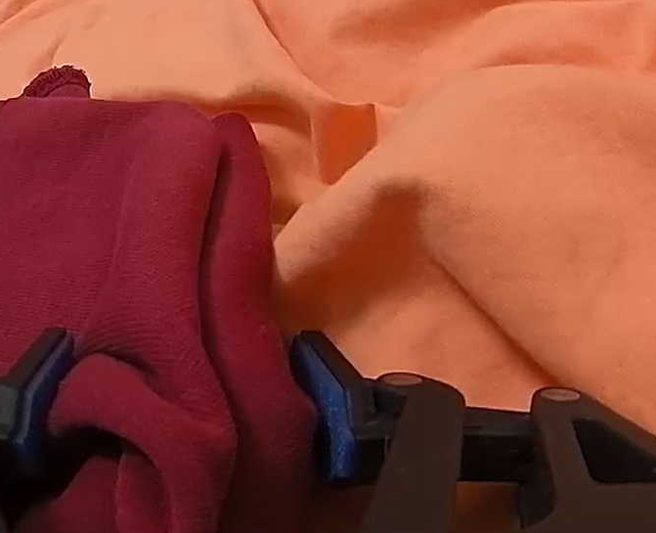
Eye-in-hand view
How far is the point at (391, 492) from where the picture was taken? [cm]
The camera is separated from the point at (391, 492) by 7.6 centimeters.
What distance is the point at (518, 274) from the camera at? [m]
Relative to the camera, the point at (518, 274) sits at a depth of 0.136 meters.
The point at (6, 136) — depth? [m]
The camera is separated from the point at (6, 136) by 0.183 meters.
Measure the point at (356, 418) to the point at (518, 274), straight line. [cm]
A straight line from the point at (356, 418) to the point at (518, 274) would be 5.4 centimeters long.
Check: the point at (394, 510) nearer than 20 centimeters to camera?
yes
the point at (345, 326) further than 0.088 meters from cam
yes
